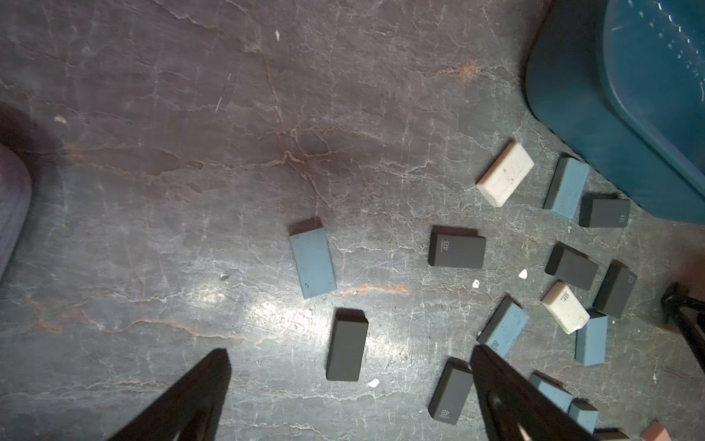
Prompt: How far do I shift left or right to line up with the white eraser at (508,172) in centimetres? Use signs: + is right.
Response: 12.6

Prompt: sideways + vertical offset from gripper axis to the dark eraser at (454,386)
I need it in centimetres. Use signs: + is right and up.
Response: 8.8, -12.4

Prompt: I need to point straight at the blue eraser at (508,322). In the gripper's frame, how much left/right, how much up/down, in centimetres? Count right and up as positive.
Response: 13.6, -8.2

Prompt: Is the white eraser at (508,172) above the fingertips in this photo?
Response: yes

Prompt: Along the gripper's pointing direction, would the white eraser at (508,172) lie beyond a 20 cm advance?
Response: no

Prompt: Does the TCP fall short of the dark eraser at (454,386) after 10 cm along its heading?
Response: no

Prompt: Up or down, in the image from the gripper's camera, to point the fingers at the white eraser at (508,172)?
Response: up

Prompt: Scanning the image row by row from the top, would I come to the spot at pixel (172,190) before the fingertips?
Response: yes

